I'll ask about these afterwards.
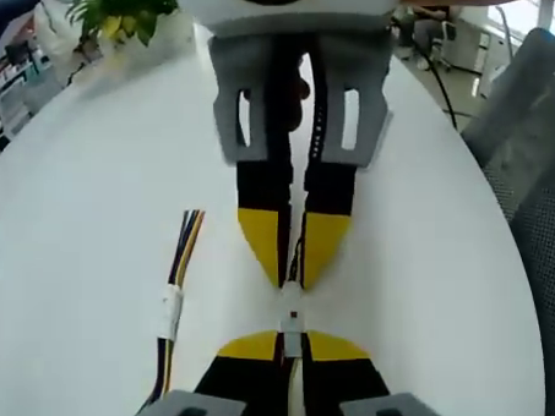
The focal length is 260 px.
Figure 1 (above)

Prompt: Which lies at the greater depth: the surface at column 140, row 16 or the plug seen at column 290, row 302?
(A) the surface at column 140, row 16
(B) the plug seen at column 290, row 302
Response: (A)

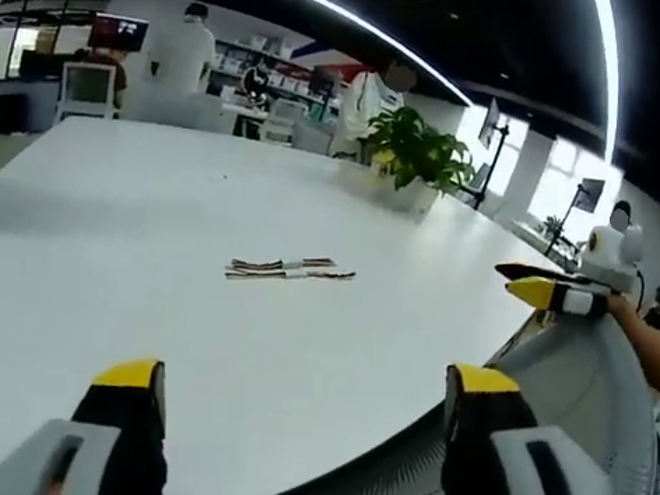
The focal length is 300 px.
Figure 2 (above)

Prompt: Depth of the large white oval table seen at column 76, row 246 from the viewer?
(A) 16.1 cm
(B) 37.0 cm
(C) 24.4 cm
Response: (C)

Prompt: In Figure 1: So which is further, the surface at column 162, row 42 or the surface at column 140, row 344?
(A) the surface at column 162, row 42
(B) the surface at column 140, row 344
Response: (A)

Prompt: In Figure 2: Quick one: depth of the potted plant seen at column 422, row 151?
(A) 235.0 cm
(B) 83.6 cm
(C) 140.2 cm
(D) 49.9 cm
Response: (B)

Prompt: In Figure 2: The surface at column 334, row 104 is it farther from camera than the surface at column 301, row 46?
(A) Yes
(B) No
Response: (B)

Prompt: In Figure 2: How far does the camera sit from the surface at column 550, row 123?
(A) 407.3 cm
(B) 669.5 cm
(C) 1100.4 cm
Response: (A)

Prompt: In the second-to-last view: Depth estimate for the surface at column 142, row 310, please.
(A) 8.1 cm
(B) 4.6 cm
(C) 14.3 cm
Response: (C)

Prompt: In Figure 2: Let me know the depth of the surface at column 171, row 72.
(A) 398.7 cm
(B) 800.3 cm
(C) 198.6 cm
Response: (C)

